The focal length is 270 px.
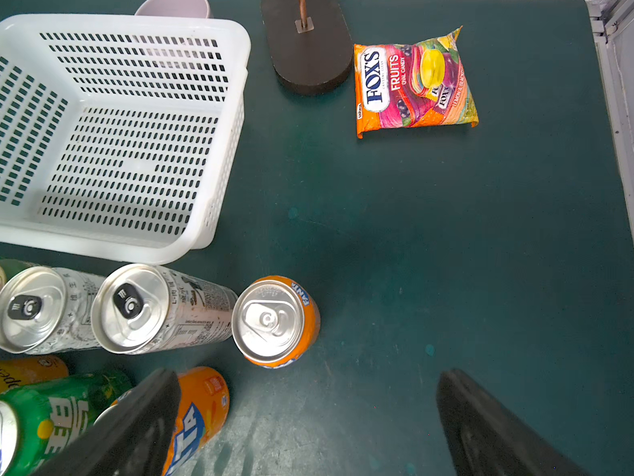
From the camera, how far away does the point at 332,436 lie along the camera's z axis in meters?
0.28

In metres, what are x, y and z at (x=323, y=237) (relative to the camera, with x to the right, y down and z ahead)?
(0.008, -0.001, 0.341)

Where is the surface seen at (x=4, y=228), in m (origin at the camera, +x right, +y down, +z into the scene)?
(-0.301, -0.009, 0.244)

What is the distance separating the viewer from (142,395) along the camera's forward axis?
8.3 centimetres

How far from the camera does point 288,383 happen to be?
0.971ft

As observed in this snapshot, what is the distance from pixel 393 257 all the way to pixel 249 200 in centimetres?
19.7

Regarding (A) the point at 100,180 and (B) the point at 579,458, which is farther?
(A) the point at 100,180

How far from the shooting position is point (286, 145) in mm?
381

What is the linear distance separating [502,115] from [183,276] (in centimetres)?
43.7

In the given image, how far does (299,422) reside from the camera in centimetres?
28.5

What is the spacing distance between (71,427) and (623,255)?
22.43 inches

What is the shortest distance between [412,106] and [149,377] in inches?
15.00

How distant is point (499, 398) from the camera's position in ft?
0.94

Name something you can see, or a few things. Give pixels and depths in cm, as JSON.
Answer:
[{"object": "white perforated basket", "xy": [75, 243], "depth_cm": 23.6}, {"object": "tabletop", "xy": [452, 246], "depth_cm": 33.2}]

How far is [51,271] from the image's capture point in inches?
7.33

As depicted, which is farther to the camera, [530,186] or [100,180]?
[100,180]

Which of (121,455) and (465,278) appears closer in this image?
(121,455)

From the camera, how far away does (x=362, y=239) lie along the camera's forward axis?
1.112ft
